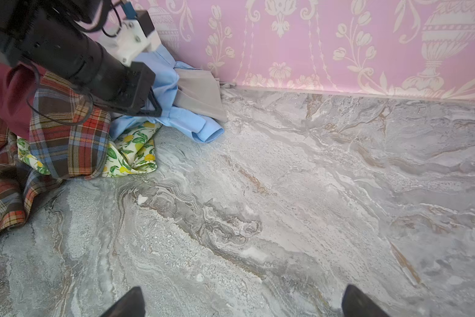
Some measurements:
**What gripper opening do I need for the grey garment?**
9.5cm.

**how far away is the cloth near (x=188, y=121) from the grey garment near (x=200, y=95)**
8.5cm.

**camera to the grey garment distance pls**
46.0cm.

